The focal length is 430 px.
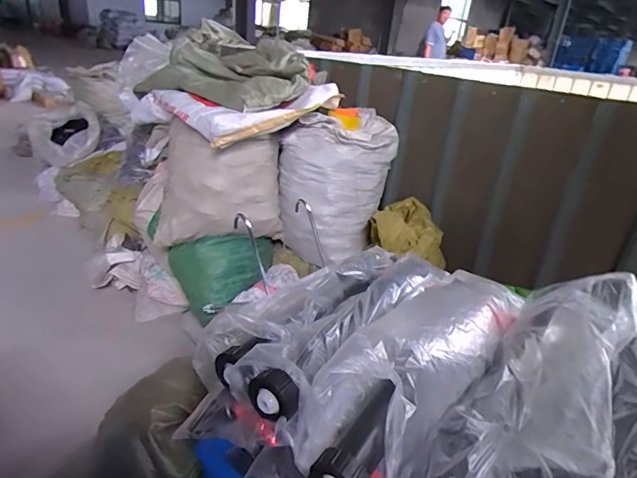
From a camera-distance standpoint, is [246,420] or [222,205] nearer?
[246,420]

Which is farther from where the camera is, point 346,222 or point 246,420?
point 346,222

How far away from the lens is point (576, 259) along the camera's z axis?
1.36 m

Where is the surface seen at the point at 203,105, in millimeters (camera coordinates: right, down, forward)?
(-414, -479, 1536)

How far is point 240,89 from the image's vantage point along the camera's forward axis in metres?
1.56

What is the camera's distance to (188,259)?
5.116 ft

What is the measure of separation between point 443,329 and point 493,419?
12.6 cm

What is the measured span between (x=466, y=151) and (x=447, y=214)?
0.26 m

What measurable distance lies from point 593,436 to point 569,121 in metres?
1.17

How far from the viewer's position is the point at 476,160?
1599 mm

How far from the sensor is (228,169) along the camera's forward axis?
1.52 metres

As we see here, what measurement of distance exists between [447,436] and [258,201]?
1.17m

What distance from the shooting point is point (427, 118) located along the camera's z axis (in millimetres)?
1674

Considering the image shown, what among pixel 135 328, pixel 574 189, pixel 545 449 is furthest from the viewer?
pixel 135 328

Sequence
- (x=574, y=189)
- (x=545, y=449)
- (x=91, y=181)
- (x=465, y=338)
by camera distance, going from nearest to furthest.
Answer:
(x=545, y=449) → (x=465, y=338) → (x=574, y=189) → (x=91, y=181)

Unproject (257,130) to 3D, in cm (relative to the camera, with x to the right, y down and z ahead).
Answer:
(-20.1, -35.9, 142.1)

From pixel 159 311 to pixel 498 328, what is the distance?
142.5 centimetres

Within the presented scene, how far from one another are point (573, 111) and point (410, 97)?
0.58 metres

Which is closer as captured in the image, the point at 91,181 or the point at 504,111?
the point at 504,111

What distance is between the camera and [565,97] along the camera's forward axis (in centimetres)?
134.4

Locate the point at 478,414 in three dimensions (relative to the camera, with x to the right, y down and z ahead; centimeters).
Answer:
(20.2, 22.1, 54.1)

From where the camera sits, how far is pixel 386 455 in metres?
0.52

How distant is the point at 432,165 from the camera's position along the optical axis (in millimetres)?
1721
